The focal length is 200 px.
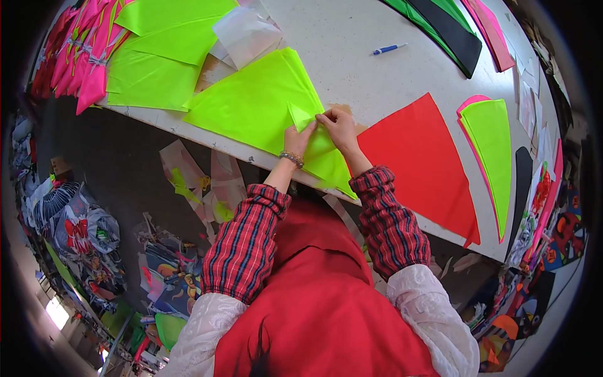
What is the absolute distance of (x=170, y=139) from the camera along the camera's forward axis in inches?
46.56

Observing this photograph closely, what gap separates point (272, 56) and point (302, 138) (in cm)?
23.3

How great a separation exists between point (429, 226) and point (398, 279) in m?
0.47

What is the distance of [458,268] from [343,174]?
2700 mm

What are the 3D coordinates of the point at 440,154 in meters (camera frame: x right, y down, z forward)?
(0.456, -0.094, 0.498)

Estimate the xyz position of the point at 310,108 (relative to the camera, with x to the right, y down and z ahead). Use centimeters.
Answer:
(3.0, -18.4, 44.6)

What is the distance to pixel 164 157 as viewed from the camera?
1.21 metres

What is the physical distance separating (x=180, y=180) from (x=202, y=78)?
1078 mm

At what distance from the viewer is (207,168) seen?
1.25 meters

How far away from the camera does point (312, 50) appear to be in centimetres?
41.3

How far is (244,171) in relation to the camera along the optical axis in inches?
49.69

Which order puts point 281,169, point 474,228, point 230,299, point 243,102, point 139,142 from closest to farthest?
point 230,299 < point 281,169 < point 243,102 < point 474,228 < point 139,142

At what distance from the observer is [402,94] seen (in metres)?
0.45

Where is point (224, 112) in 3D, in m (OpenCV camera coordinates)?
(-0.190, -0.183, 0.450)

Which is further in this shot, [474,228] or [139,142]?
[139,142]

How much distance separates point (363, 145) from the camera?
1.625 ft

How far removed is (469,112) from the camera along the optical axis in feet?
1.47

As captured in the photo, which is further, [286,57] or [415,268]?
[286,57]

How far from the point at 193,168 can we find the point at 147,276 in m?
1.54

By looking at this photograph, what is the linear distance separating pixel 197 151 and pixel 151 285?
5.521 feet

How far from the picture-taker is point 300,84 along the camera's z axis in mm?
437

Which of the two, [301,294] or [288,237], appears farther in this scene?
[288,237]

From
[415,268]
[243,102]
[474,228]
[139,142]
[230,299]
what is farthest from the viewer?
[139,142]
